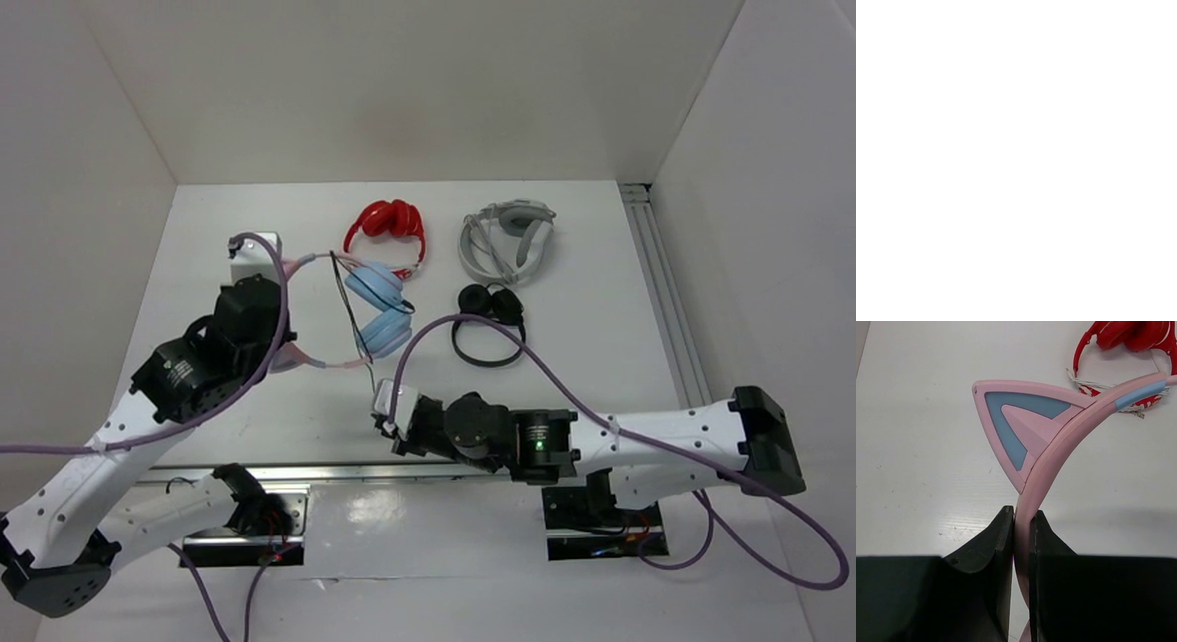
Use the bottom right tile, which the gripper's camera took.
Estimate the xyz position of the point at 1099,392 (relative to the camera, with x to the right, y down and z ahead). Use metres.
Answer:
(0.143, -0.153, 0.445)

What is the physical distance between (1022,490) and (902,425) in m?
0.447

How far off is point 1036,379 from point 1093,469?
20.3cm

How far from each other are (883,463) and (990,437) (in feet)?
1.411

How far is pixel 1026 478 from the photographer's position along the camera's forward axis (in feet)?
0.389

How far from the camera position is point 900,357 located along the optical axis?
1.776 feet

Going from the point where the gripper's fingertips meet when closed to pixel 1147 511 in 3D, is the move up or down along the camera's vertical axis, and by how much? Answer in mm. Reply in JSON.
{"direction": "down", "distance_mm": 30}

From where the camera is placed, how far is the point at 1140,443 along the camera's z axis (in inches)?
17.17

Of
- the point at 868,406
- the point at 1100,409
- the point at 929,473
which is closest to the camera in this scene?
the point at 1100,409

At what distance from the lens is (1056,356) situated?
19.74 inches

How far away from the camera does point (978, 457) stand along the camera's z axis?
0.464m

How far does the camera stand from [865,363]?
1.794ft

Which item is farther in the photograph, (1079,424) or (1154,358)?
(1154,358)

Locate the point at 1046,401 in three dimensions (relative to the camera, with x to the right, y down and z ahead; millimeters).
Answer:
(13, -34, 110)

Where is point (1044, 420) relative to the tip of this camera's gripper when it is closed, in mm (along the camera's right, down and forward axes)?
(8, -44, -38)

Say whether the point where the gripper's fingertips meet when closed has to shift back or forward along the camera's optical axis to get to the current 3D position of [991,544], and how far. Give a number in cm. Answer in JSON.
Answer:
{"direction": "back", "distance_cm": 5.9}

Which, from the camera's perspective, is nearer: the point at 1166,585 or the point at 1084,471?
the point at 1166,585

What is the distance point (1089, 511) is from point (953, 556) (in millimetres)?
365

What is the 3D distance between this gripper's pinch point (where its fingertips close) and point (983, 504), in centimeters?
29.8

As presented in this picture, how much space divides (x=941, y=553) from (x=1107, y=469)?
0.305 meters

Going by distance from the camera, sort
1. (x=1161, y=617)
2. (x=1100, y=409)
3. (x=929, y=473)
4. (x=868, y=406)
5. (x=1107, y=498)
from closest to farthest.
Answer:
(x=1161, y=617) → (x=1100, y=409) → (x=1107, y=498) → (x=929, y=473) → (x=868, y=406)

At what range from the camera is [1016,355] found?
512mm

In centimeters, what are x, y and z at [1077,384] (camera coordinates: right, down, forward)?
(10.8, -17.0, 45.7)

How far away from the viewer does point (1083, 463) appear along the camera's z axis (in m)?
0.439

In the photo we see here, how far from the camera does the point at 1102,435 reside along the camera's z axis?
448 mm

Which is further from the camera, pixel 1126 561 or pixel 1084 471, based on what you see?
pixel 1084 471

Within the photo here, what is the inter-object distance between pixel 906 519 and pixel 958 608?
44.1 centimetres
